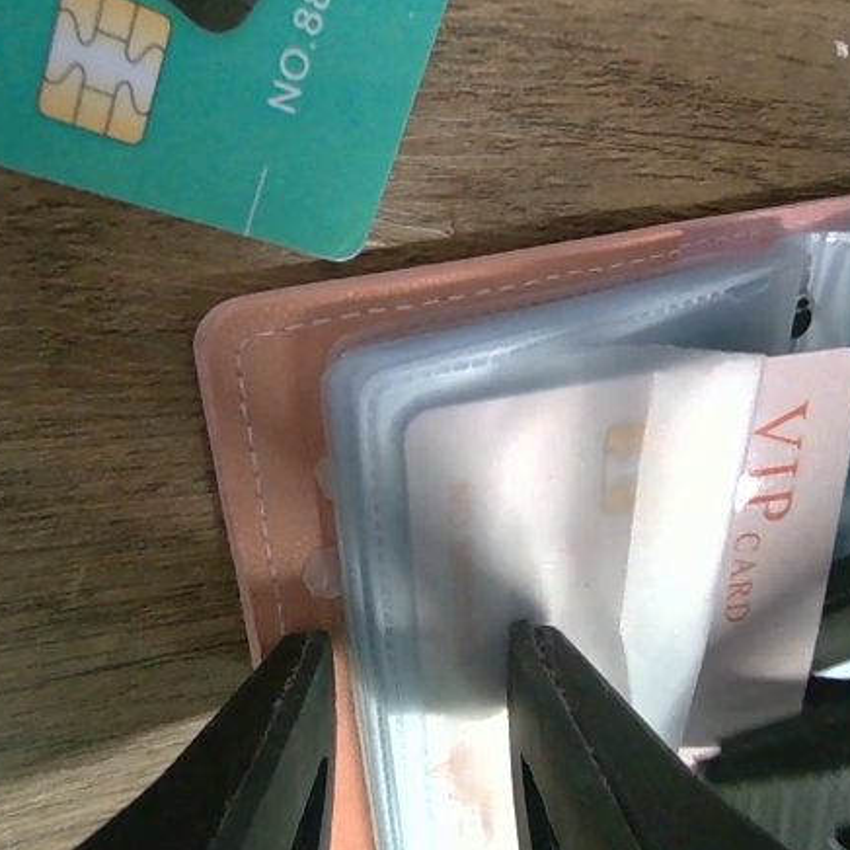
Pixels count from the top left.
Could you work out how far sideways the hand has to go to line up with the gold chip at column 104, row 77 (m)? Number only. Use signs: + is right. -> -0.027
From the end effector's own viewpoint, up or down to point at the gold chip at column 104, row 77? -> up
How much distance separates the camera from the gold chip at column 104, row 77 (m)? Number only. -> 0.063
